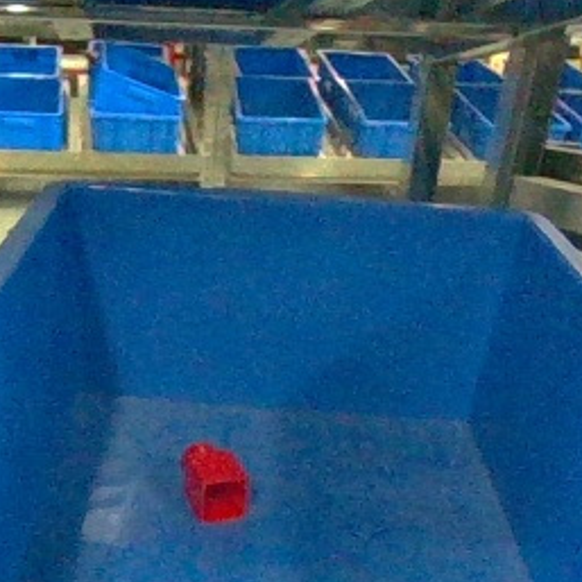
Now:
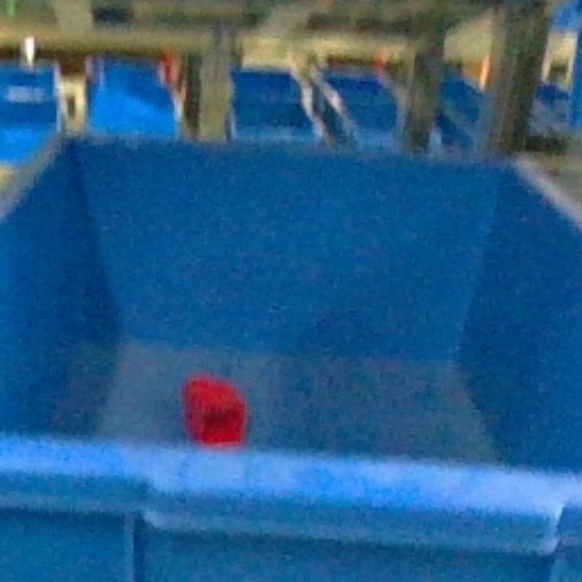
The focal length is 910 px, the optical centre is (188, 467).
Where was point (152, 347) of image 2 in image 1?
[151, 402]
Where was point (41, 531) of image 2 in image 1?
out of view
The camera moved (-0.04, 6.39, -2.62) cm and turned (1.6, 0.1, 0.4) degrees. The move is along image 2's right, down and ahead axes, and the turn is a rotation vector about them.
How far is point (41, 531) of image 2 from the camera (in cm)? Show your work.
In image 1: out of view, so can't triangulate
Depth ~ 29.0 cm
